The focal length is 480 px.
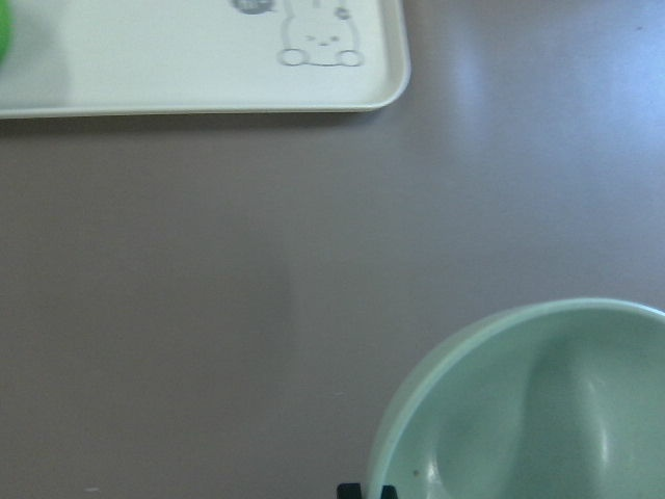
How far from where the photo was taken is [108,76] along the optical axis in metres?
0.27

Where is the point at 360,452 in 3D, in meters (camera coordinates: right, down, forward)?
(0.016, 0.121, 0.292)

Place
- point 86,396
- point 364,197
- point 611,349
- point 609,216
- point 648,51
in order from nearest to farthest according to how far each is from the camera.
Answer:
point 611,349
point 86,396
point 364,197
point 609,216
point 648,51

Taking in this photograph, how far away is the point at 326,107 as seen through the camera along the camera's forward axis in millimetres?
306

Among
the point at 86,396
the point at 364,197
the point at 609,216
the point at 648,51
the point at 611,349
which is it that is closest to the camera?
the point at 611,349

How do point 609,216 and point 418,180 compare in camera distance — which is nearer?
point 418,180

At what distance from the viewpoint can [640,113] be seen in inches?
15.74

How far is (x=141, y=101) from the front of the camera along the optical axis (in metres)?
0.28

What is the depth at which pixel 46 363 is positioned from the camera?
9.79 inches

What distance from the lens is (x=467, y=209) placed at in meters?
0.34

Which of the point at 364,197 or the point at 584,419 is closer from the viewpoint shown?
the point at 584,419

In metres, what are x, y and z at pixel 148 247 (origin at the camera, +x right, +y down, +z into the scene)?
(-0.104, -0.002, 0.271)

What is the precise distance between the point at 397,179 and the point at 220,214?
11.9cm

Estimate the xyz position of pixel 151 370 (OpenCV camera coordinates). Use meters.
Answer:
(-0.099, 0.064, 0.263)

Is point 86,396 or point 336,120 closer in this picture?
point 86,396

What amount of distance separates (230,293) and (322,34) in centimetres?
18.1

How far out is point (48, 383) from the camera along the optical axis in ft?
0.81

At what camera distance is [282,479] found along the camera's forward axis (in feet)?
0.91

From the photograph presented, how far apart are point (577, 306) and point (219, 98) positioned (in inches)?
8.87

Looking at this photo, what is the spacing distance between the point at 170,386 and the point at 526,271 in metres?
0.25

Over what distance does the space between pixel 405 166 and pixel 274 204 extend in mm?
95

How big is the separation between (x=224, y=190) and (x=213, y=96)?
58 millimetres

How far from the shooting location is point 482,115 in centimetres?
35.1
